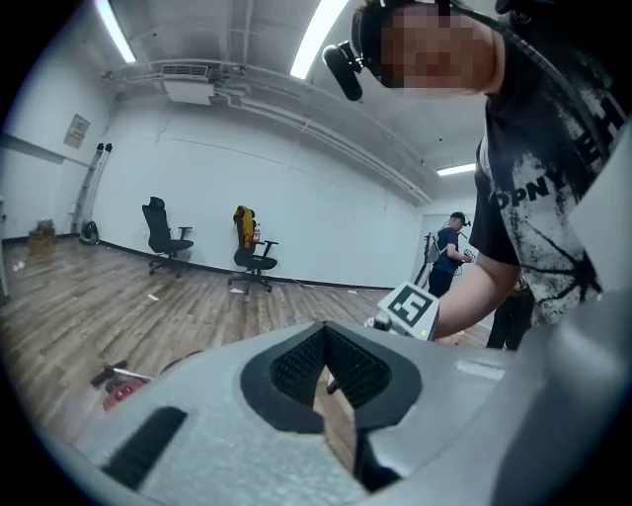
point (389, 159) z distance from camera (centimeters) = 307.2
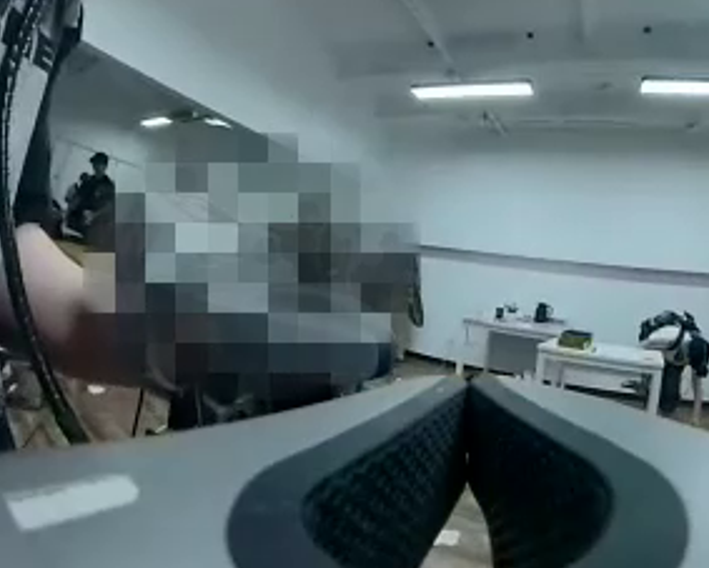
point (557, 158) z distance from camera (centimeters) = 384.3
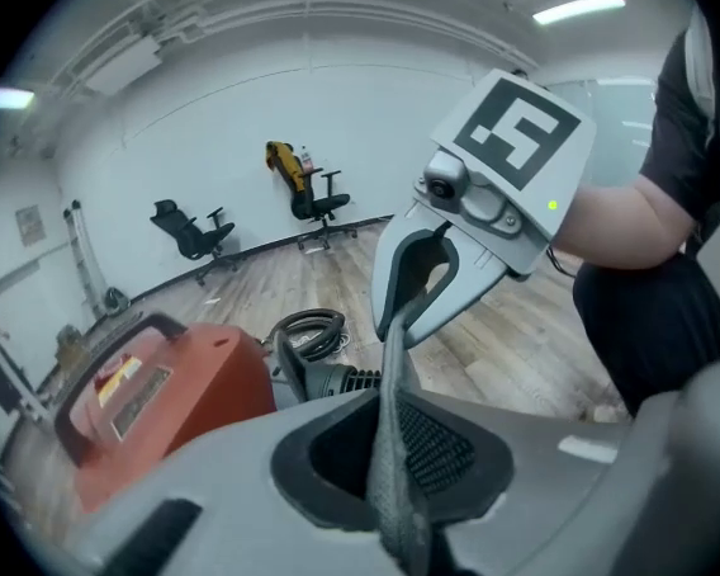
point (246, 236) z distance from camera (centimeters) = 235.0
